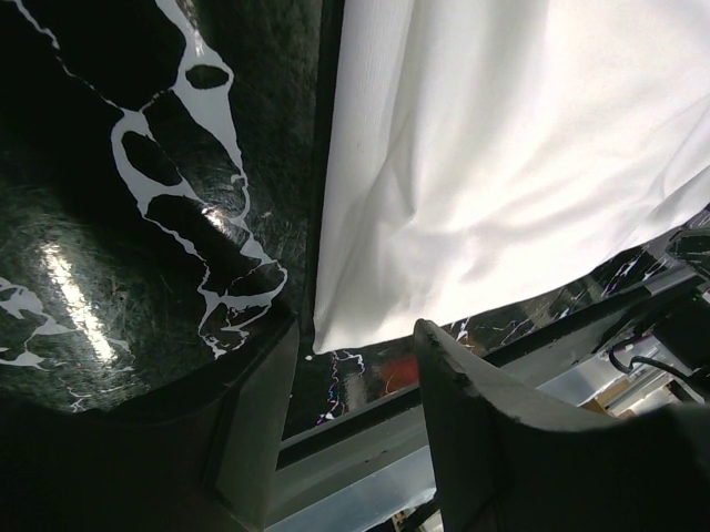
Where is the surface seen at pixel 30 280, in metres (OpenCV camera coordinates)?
(-0.069, 0.002, 0.090)

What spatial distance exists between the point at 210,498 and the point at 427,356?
0.225 ft

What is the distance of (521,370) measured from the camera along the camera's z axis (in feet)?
1.243

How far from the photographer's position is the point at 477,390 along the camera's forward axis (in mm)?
83

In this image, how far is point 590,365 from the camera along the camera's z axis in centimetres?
53.3

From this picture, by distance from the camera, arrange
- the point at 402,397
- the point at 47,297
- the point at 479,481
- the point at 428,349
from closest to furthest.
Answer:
the point at 479,481 < the point at 47,297 < the point at 428,349 < the point at 402,397

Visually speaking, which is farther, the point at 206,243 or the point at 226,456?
the point at 206,243

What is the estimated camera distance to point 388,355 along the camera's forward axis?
21.5 cm

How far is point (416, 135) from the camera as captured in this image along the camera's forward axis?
0.103 meters

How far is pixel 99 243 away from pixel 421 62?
79mm

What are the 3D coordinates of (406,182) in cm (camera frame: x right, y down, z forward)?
(1.3, -2.3, 11.1)

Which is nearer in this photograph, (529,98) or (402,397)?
(529,98)

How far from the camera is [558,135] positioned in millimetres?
124

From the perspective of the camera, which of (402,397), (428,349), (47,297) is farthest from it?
(402,397)

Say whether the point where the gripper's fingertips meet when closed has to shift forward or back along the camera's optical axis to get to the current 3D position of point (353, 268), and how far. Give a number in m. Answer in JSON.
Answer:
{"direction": "back", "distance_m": 0.018}

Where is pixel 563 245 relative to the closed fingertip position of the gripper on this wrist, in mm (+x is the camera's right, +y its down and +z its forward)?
(82, -29, 17)

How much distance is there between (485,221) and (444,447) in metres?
0.075

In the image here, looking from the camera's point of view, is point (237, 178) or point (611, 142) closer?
point (237, 178)

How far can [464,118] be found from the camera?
0.347ft

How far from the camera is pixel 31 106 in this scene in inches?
2.69

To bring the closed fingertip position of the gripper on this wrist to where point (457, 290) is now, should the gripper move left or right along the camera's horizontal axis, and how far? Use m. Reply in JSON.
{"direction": "right", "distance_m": 0.039}

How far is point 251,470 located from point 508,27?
4.43 inches

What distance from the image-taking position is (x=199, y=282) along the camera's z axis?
11.5 centimetres

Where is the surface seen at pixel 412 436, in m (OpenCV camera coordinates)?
(0.045, 0.136, 0.352)

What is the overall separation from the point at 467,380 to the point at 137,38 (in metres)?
0.086

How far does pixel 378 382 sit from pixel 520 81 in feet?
0.575

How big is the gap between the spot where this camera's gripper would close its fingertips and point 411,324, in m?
0.026
